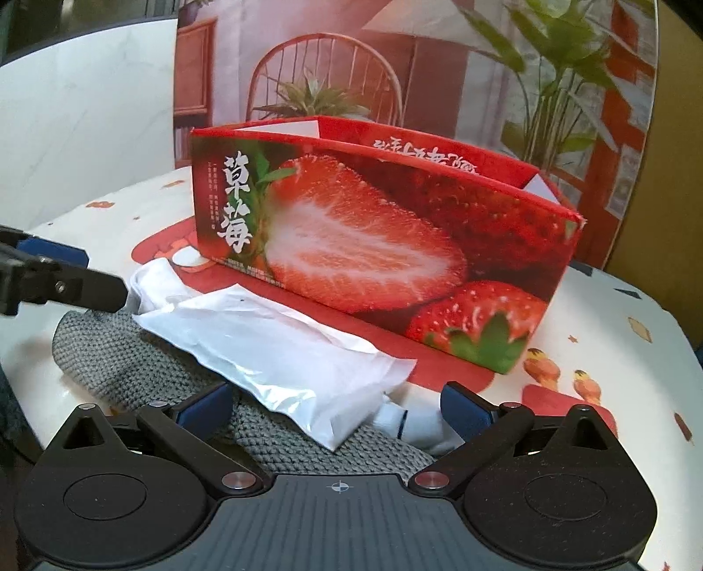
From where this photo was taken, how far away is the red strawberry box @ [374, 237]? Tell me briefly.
From the viewpoint of this photo, the red strawberry box @ [374, 237] is 218 mm away.

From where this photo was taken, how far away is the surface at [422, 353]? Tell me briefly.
From the viewpoint of this photo, the surface at [422, 353] is 238 mm away.

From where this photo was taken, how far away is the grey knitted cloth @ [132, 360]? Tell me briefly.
From the viewpoint of this photo, the grey knitted cloth @ [132, 360] is 149 mm away.

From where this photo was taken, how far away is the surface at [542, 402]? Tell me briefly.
From the viewpoint of this photo, the surface at [542, 402] is 202 mm away.

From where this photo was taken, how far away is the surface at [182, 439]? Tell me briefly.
From the viewpoint of this photo, the surface at [182, 439] is 70 mm away.

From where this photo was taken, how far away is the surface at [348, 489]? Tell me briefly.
From the viewpoint of this photo, the surface at [348, 489] is 56 mm away.

